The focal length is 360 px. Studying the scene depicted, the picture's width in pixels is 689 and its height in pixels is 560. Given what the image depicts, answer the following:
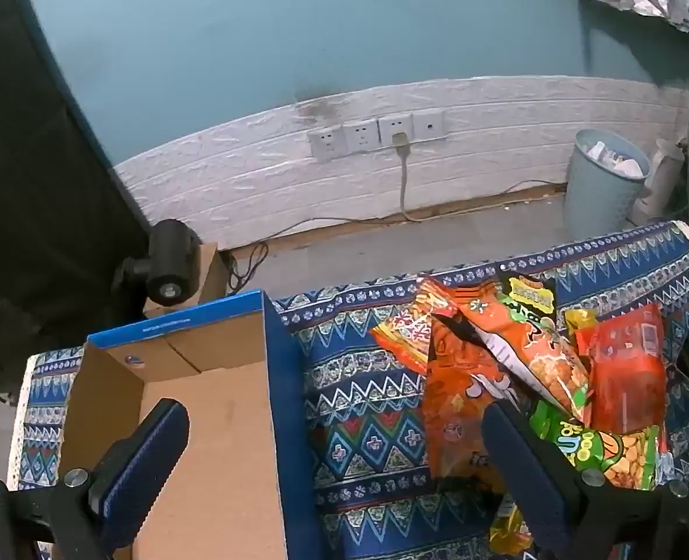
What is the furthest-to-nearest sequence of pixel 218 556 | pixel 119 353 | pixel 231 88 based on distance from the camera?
pixel 231 88 → pixel 119 353 → pixel 218 556

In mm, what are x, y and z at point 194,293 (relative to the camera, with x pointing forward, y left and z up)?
(843, 377, -30)

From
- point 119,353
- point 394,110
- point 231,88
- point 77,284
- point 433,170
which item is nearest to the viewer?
point 119,353

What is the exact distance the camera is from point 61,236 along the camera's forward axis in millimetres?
556

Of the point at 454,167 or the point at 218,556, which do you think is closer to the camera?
the point at 218,556

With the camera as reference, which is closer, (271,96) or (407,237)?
(271,96)

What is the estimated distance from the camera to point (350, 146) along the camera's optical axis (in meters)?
0.845

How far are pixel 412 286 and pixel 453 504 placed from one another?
0.240 meters

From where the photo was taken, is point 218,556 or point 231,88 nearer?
point 218,556

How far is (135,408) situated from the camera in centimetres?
36.6

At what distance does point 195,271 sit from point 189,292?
71mm

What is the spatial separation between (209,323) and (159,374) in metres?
0.131

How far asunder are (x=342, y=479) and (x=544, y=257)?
0.350 metres

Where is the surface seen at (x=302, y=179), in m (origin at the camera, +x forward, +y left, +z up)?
(0.897, 0.106, 0.262)

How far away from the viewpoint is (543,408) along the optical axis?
26.7 cm

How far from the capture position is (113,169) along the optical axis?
2.483 ft

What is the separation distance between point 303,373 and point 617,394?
1.060 ft

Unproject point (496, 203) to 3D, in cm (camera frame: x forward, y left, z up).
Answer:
(101.7, -46.7, 23.9)

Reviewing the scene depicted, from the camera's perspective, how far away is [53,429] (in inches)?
14.20

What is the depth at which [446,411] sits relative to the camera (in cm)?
27.5

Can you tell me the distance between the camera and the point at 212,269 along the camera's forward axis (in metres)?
0.925

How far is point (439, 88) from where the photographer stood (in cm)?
74.5

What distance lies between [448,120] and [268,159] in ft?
1.508
